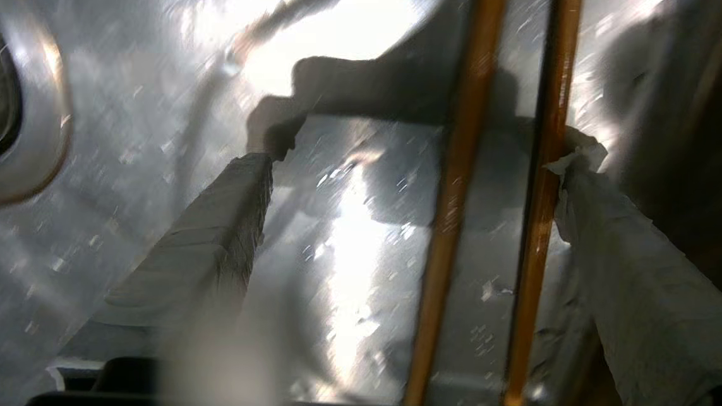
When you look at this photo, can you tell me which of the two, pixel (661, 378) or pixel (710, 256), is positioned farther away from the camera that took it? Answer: pixel (710, 256)
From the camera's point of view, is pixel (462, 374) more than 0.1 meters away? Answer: yes
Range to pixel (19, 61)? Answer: roughly 0.130 meters
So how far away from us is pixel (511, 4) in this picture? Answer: roughly 0.104 meters
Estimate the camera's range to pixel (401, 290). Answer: roughly 0.155 meters
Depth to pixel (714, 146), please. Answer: roughly 0.108 meters
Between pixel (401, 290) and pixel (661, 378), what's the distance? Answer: roughly 0.092 meters
